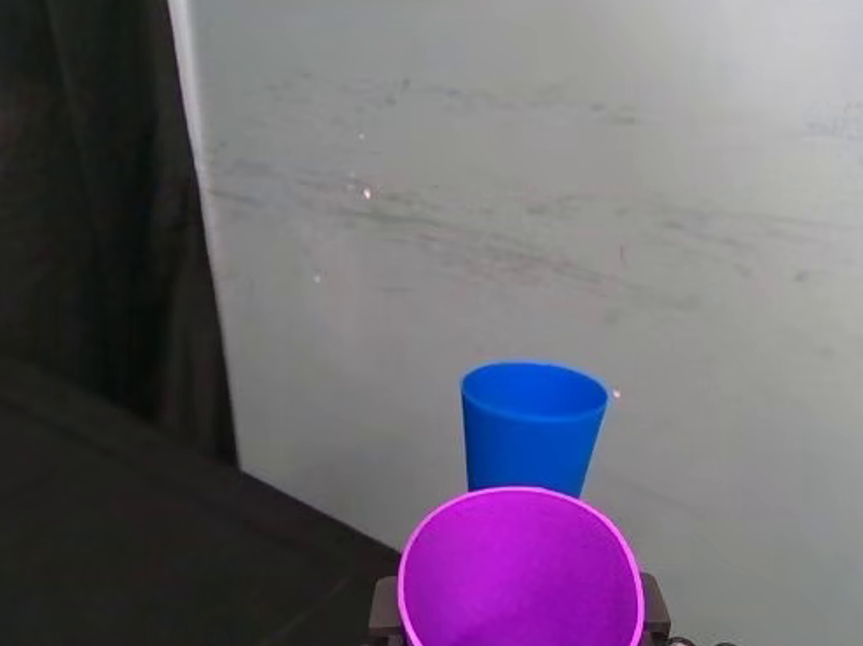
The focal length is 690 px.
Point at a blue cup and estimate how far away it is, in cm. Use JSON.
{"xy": [531, 426], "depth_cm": 26.9}
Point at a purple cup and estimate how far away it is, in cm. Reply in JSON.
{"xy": [519, 618], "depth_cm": 17.1}
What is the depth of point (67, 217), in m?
0.816
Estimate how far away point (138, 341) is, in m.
0.929
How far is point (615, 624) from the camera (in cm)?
15.5
